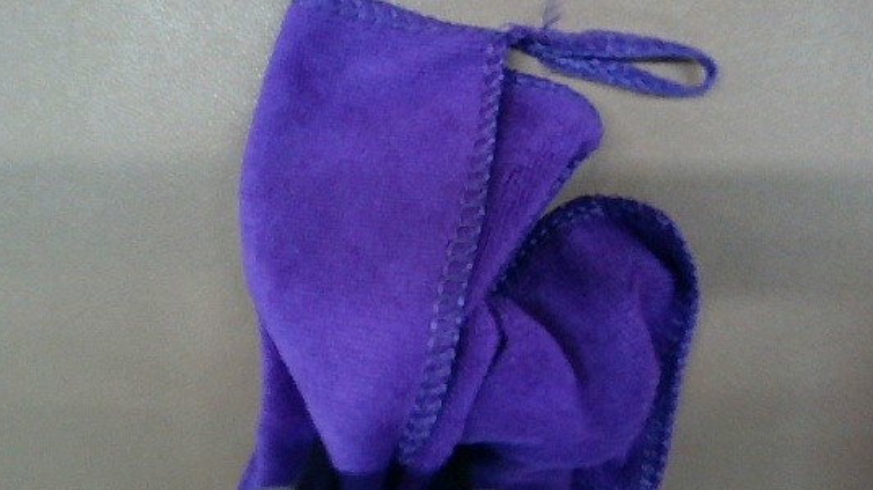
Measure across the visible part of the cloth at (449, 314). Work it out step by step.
Real span ≈ 10.1 cm
Endpoints: (253, 298), (690, 334)
Span in the image = √((690 − 253)² + (334 − 298)²) = 438 px
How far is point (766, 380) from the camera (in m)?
0.159
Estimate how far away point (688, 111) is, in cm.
14.8
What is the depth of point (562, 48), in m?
0.146
